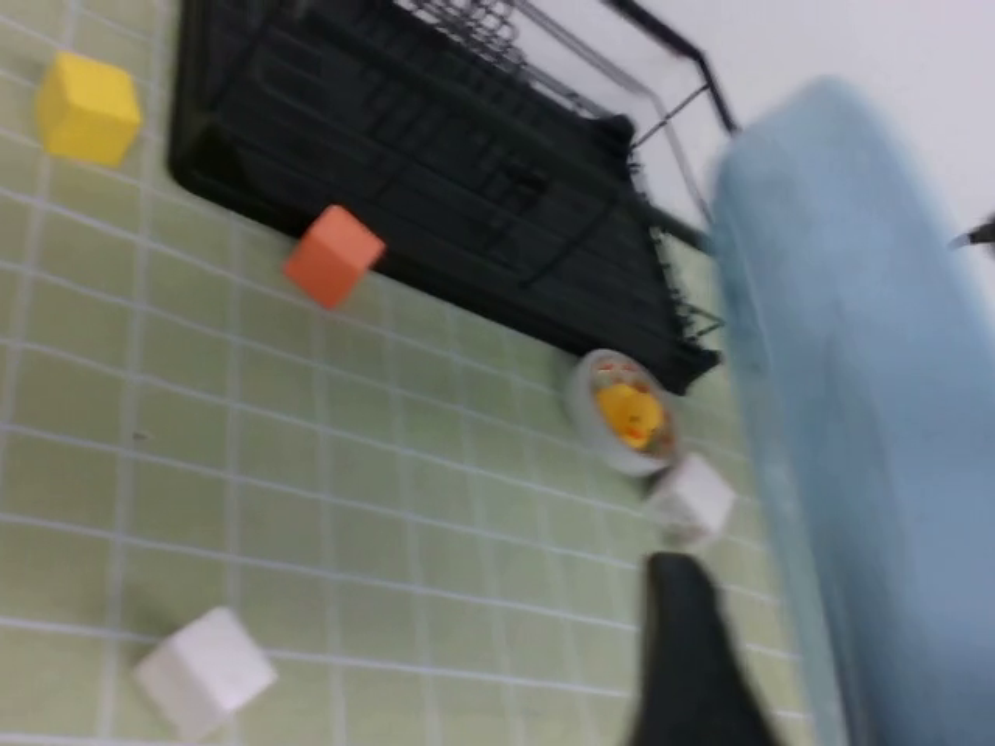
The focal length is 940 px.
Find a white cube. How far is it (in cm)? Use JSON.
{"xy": [205, 672], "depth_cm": 34.0}
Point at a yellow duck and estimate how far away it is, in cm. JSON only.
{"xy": [633, 412], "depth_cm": 61.4}
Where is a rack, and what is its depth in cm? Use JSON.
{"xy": [406, 112], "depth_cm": 68.7}
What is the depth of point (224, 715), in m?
0.34
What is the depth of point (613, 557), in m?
0.57
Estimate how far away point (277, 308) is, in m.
0.51
